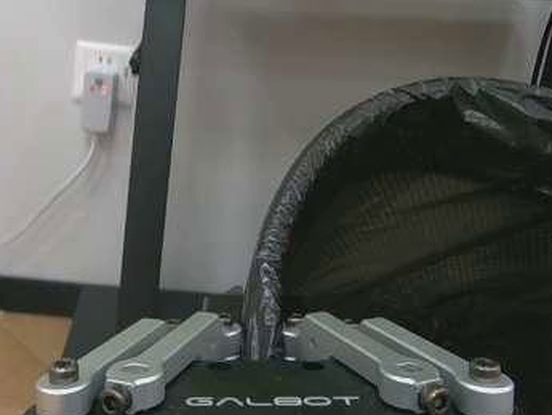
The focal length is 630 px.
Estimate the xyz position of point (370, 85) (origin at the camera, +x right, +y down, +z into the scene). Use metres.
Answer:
(0.135, -0.177, 0.924)

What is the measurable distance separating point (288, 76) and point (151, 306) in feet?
1.362

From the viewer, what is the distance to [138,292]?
0.649 meters

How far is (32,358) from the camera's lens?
88.4 centimetres

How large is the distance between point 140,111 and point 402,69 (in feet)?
1.487

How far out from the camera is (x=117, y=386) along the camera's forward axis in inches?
5.54

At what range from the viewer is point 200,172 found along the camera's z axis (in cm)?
94.2

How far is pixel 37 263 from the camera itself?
966mm

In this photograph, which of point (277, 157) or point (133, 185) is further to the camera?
point (277, 157)

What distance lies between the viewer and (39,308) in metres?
0.985

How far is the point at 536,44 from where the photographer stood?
93.5 centimetres

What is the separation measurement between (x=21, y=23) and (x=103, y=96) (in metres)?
0.157

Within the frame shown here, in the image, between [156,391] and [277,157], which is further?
[277,157]

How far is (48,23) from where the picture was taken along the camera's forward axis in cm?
84.7

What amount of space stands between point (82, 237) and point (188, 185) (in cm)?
18.5

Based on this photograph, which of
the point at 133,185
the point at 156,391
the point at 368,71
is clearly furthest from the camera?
the point at 368,71

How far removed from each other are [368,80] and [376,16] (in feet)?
0.300

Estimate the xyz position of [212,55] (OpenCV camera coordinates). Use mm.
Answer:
(-92, -217, 886)

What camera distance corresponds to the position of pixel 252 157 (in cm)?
94.3

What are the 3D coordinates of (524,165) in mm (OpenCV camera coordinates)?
(99, -17, 264)

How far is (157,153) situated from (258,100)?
1.042ft

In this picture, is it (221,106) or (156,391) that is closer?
(156,391)

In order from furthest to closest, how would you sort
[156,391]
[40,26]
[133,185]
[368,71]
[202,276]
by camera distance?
[202,276] > [368,71] > [40,26] > [133,185] > [156,391]
